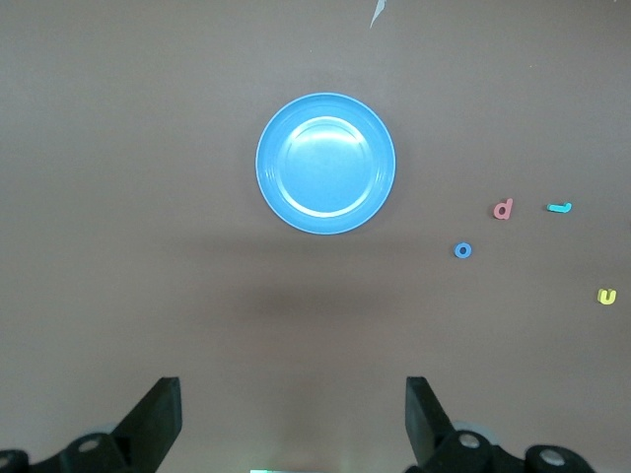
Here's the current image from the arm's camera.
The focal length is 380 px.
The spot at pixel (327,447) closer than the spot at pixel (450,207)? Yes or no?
no
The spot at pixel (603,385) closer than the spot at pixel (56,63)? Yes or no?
no
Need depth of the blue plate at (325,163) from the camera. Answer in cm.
55.9 centimeters
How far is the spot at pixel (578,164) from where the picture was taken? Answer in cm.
56.5 centimeters
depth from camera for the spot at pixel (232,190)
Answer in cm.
57.1 centimeters
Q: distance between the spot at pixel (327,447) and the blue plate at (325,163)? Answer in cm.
49.0 centimeters
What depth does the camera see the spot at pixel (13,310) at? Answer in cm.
61.1 centimeters
